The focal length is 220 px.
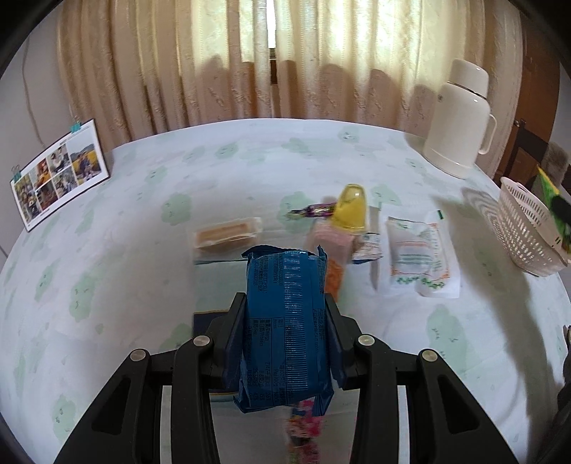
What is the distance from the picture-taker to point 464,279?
17.4cm

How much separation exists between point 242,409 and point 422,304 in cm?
16.6

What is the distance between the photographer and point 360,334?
0.085 meters

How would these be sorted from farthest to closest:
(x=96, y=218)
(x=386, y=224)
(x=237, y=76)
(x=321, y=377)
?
1. (x=237, y=76)
2. (x=96, y=218)
3. (x=386, y=224)
4. (x=321, y=377)

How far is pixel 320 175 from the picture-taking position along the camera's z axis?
29.9 cm

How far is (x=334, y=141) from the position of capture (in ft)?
1.261

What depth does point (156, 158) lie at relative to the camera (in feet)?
1.216

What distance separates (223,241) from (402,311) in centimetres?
17.0

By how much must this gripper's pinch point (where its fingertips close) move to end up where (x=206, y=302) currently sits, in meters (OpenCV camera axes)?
(-0.064, 0.015, 0.038)

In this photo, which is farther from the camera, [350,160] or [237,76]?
[237,76]

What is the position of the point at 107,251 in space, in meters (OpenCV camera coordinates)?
(-0.218, 0.012, 0.207)

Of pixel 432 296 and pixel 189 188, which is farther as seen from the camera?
pixel 189 188

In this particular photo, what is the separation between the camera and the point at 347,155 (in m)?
0.346

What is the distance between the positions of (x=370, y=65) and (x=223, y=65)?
0.565m

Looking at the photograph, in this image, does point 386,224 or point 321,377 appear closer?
point 321,377

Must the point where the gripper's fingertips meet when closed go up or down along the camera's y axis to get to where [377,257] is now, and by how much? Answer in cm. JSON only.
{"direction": "up", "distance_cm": 2.1}

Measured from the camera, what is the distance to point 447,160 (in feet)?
1.048

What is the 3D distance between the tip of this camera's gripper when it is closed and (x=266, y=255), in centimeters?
3.0

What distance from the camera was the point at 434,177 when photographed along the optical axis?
31.5 centimetres

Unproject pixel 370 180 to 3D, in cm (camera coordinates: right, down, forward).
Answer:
(12.5, -9.0, 29.2)

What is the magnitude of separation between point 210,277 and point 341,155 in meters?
0.289

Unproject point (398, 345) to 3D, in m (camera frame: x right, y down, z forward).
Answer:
(0.089, 0.080, 0.140)

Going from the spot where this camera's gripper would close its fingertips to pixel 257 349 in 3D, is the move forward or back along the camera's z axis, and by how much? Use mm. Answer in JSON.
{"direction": "back", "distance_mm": 37}

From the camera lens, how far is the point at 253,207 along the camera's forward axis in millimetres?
251

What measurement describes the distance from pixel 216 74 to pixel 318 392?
3.188ft

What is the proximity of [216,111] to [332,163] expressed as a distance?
70.6 centimetres

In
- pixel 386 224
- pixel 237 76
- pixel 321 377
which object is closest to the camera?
pixel 321 377
